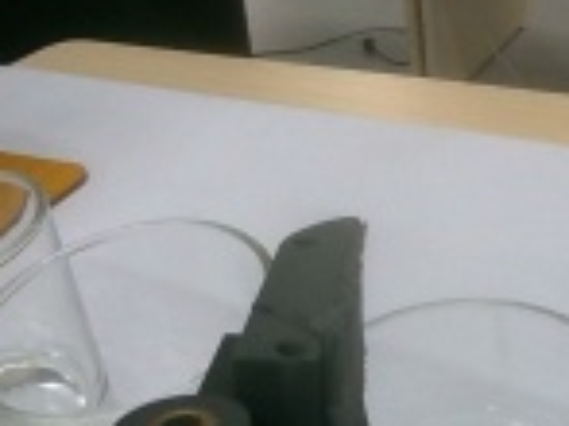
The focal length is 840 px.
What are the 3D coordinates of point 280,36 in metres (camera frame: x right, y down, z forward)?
(-0.002, -0.514, 2.505)

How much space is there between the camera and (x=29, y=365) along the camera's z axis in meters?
0.220

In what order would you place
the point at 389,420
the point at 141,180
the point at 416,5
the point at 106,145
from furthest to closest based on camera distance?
the point at 416,5 > the point at 106,145 > the point at 141,180 > the point at 389,420

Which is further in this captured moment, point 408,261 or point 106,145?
point 106,145

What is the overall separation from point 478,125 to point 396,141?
6.7 centimetres

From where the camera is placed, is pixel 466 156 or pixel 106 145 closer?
pixel 466 156

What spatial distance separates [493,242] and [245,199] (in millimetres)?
125

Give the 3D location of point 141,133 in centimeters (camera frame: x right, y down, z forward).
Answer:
(-7.8, -4.4, 49.1)

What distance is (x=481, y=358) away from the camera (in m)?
0.183

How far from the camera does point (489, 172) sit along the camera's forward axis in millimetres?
393

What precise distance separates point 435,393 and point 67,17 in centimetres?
135.4

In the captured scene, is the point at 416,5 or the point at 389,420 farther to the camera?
the point at 416,5

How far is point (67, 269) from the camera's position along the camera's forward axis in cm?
23.2

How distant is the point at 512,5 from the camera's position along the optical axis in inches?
86.61

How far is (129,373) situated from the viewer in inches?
9.70

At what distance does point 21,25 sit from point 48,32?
0.191 ft

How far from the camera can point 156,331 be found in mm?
244

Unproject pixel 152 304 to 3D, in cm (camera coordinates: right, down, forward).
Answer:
(-3.5, 2.5, 24.2)

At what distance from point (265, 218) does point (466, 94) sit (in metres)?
0.185

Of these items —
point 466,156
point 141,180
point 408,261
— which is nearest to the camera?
point 408,261

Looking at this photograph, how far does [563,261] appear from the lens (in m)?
0.325

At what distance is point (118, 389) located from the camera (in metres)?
0.246

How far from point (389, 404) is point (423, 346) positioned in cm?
1.6
